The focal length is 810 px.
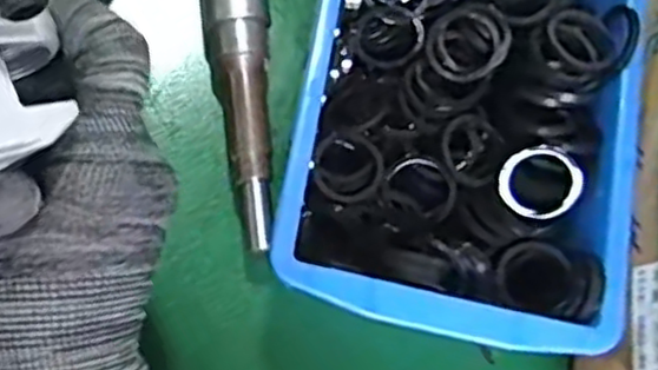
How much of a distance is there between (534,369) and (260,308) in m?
0.13

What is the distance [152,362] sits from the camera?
0.35 meters

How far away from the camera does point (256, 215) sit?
1.160ft

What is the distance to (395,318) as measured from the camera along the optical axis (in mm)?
319

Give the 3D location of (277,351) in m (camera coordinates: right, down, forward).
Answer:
(-0.024, 0.075, 0.366)

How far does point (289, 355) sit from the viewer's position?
1.206 ft

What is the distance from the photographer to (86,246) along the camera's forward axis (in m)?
0.24

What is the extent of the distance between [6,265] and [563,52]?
25.2 centimetres

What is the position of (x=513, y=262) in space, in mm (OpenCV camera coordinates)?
(73, 31, 353)

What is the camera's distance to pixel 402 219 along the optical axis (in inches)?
14.36

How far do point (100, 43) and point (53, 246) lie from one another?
0.211ft

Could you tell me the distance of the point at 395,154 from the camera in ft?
1.20

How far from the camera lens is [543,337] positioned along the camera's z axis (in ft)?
1.08

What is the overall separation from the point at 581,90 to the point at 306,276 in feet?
0.48

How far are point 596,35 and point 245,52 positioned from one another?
0.492 ft

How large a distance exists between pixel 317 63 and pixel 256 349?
5.10 inches

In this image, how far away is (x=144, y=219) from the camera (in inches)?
9.88

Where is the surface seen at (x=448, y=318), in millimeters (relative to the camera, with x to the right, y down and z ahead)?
(44, 51, 324)
